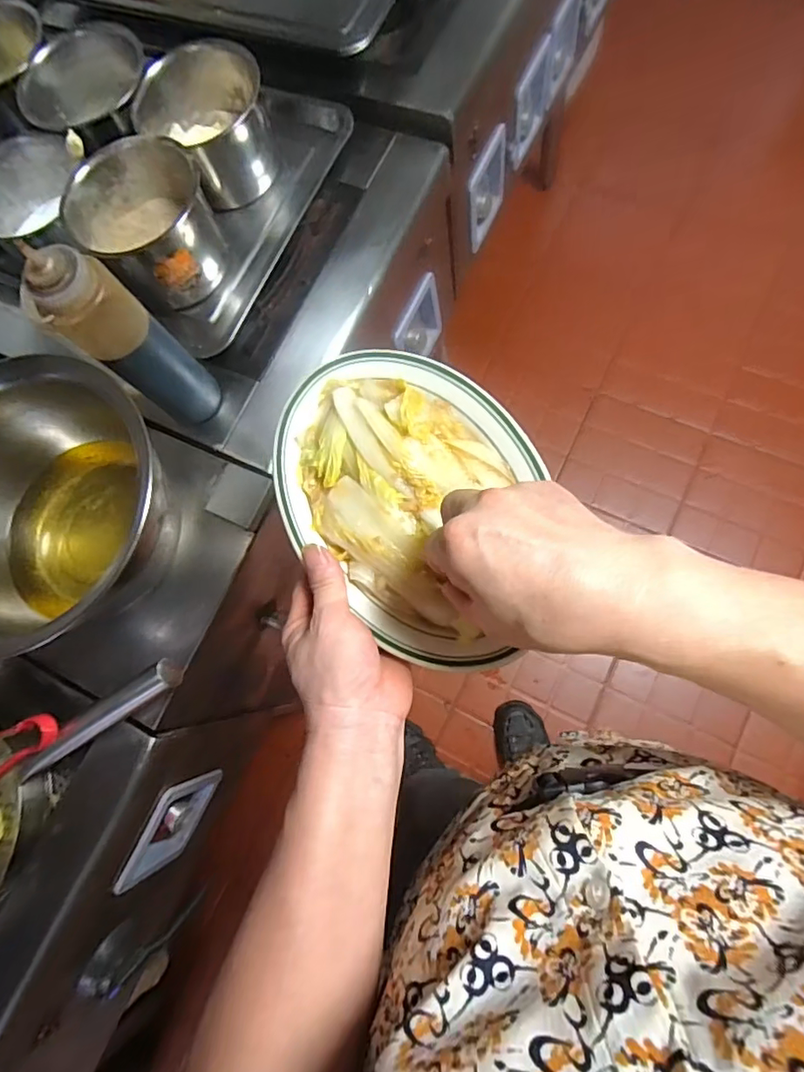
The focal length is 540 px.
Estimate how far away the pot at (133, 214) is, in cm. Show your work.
Opposite edges: (85, 161), (221, 282)
Physical size ≈ 22.0 cm
Apparent size = √((221 - 85)² + (282 - 161)²) = 182 px
Depth = focal length · physical size / apparent size = 540 · 22.0 / 182 = 65.3 cm
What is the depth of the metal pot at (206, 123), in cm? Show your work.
Opposite edges: (217, 39), (218, 210)
Physical size ≈ 21.6 cm
Apparent size = √((218 - 217)² + (210 - 39)²) = 171 px
Depth = focal length · physical size / apparent size = 540 · 21.6 / 171 = 68.2 cm
